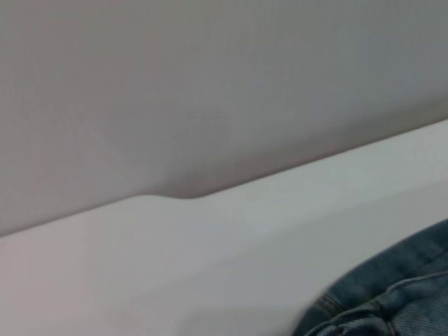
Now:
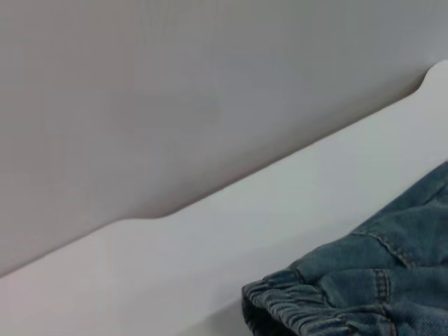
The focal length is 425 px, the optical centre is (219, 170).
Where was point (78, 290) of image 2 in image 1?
[86, 269]
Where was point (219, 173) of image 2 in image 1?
[261, 165]
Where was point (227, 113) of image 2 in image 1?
[286, 94]
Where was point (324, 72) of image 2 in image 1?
[400, 66]
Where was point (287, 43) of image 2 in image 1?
[372, 20]
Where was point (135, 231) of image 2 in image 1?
[160, 213]
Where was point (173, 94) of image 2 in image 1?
[235, 56]
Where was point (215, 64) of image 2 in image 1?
[290, 28]
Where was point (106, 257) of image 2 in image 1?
[124, 238]
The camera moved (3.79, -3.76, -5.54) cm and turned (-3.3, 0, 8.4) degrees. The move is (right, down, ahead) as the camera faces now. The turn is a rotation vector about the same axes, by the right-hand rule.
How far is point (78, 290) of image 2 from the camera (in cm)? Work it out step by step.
Match in image 1: (86, 269)
Lens distortion: small
Corrected for the turn = (86, 269) rotated by (3.3, 0, -8.4) degrees = (102, 262)
Shift in y = 262 - 290 = -28 px
Pixels from centre = 262 - 170 = 92 px
Depth = (focal length × move down - pixels from centre × move ahead) / shift = (425 × (-3.76) - 92 × (-5.54)) / (-28) = (-1598 - (-509.68)) / (-28) = -1088.32 / (-28) = 38.9 cm
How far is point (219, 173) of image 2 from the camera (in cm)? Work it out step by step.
Match in image 1: (261, 165)
Lens distortion: small
Corrected for the turn = (261, 165) rotated by (3.3, 0, -8.4) degrees = (258, 134)
Shift in x = 258 - 219 = 39 px
Pixels from centre = 258 - 219 = 39 px
Depth = (focal length × move right - pixels from centre × move ahead) / shift = (425 × 3.79 - 39 × (-5.54)) / 39 = (1610.75 - (-216.06)) / 39 = 1826.81 / 39 = 46.8 cm
